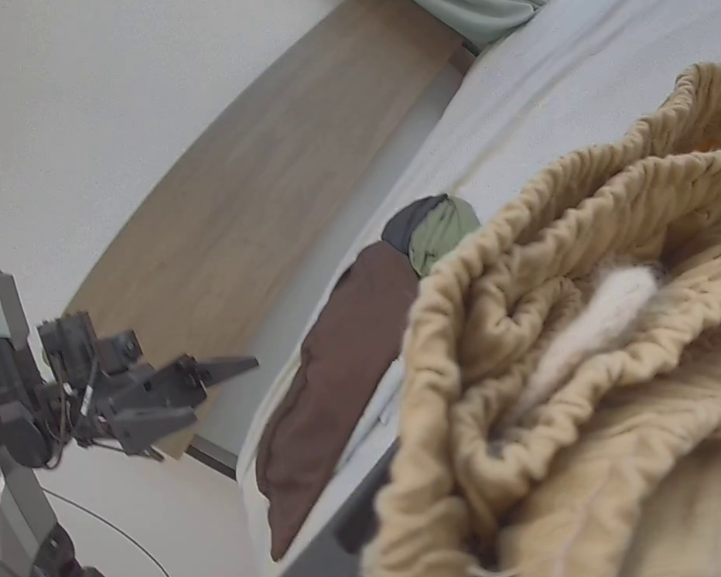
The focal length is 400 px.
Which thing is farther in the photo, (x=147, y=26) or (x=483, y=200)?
(x=147, y=26)

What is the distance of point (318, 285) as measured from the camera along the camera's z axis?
1.05 meters

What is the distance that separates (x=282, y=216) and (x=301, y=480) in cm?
67.1

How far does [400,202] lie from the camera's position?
873 millimetres

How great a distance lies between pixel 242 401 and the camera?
3.233ft

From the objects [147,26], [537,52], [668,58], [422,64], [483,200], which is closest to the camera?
[668,58]

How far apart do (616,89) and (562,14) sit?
22.14 inches

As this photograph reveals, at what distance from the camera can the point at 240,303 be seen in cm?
98.0

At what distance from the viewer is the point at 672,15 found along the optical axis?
0.977 feet

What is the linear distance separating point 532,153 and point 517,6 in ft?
2.77

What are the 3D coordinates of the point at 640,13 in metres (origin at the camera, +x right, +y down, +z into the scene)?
(0.371, -0.372, 0.371)

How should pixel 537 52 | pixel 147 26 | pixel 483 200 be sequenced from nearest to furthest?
pixel 483 200, pixel 537 52, pixel 147 26

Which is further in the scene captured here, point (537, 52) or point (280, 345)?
point (280, 345)

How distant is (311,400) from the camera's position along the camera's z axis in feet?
1.81

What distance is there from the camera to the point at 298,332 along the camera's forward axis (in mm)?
1031

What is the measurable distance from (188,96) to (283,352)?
27.63 inches

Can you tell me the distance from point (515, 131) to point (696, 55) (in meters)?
0.31

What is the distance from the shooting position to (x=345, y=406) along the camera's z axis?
0.48 meters

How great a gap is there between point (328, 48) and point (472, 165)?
2.449ft

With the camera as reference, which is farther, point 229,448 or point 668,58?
point 229,448

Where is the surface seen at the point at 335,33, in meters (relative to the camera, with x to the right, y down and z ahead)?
(-0.115, -0.753, 1.082)

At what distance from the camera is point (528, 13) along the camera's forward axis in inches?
36.24

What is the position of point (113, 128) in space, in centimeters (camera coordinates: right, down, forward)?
(-65.4, -36.3, 94.4)
